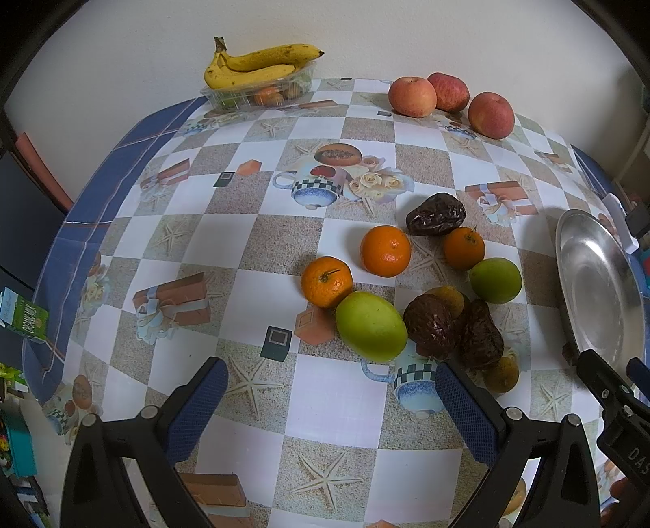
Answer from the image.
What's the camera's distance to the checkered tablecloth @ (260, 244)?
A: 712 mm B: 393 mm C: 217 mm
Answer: C
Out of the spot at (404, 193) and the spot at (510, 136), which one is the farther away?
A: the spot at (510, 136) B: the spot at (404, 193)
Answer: A
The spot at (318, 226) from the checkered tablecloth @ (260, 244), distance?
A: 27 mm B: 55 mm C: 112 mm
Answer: B
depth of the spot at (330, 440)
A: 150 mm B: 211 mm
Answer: A
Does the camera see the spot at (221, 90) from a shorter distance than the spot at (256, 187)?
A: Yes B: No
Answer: B
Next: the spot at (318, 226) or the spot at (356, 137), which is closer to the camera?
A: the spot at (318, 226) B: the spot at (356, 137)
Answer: A
